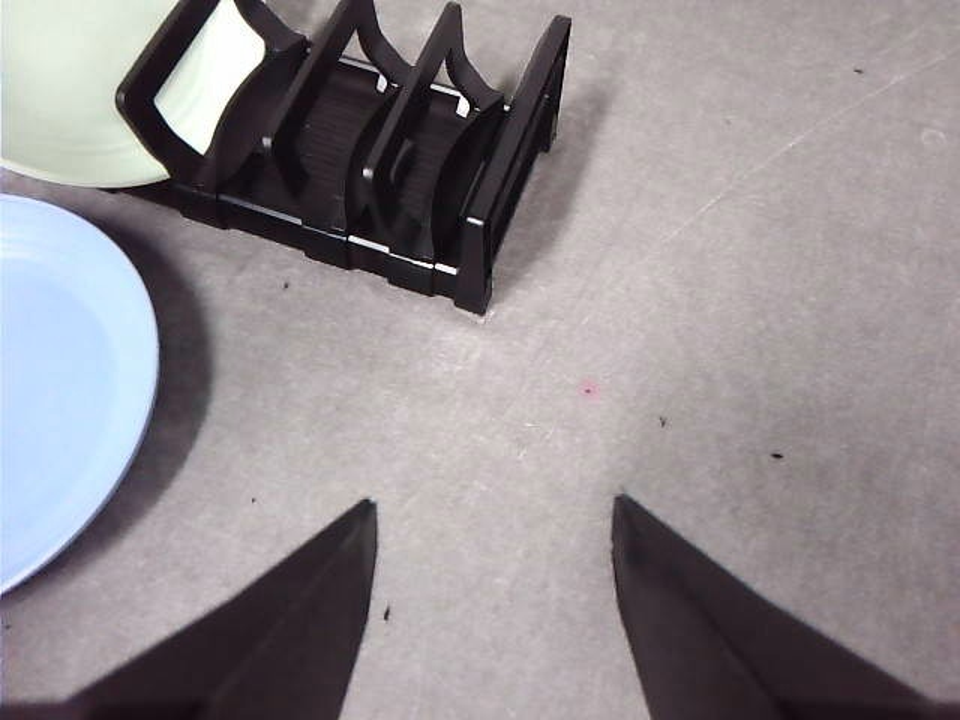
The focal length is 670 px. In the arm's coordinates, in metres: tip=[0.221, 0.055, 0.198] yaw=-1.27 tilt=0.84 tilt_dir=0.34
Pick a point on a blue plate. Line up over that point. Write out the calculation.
Blue plate: at (59, 390)
Spot straight below the gripper: (505, 623)
Offset right in the image ≈ -0.206 m
Offset up in the image ≈ 0.098 m
Image right, in the arm's axes = (cos(yaw), sin(yaw)) = (cos(-1.27), sin(-1.27)) = (0.296, -0.955)
Image up, in the arm's axes = (-sin(yaw), cos(yaw)) = (0.955, 0.296)
Move = offset right × image right + offset up × image up = -0.206 × (0.296, -0.955) + 0.098 × (0.955, 0.296) = (0.033, 0.226) m
Goal = tip + move = (0.221, 0.055) + (0.033, 0.226) = (0.254, 0.281) m
Distance to move = √(0.033² + 0.226²) = 0.228 m
Lined up before moving (within 0.02 m)? 0.228 ≥ 0.02, so no
